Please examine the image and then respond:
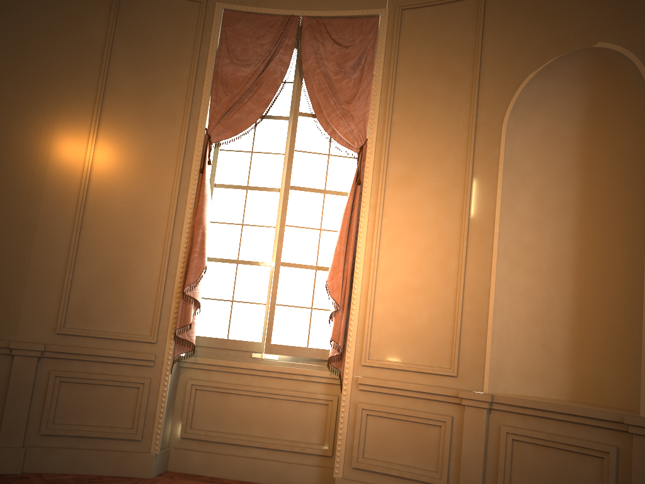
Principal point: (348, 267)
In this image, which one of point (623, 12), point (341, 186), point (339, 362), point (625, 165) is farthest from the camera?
point (341, 186)

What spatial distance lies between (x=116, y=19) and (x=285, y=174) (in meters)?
1.78

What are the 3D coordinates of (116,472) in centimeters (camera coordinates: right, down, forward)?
(-167, 148, 402)

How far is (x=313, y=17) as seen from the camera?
4.59 m

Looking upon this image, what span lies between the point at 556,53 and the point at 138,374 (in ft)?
12.2

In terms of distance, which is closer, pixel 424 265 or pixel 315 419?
pixel 424 265

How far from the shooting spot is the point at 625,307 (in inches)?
139

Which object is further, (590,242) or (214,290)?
(214,290)

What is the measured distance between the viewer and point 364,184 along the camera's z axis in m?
4.25

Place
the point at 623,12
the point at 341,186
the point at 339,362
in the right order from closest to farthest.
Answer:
the point at 623,12
the point at 339,362
the point at 341,186

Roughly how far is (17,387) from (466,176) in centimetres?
346

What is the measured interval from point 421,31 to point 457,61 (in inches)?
16.7

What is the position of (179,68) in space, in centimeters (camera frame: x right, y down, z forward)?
(-135, -160, 448)

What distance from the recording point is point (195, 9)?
15.0 ft

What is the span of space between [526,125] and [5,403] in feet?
13.6

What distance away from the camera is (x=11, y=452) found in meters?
3.82

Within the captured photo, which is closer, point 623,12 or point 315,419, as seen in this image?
point 623,12

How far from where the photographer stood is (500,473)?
3441 millimetres

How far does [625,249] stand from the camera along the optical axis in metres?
3.59

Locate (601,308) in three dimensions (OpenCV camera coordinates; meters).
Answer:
(1.67, 0.27, 3.67)

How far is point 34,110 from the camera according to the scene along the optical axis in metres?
4.12

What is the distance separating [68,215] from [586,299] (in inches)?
148

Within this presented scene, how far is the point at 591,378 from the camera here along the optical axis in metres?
3.65
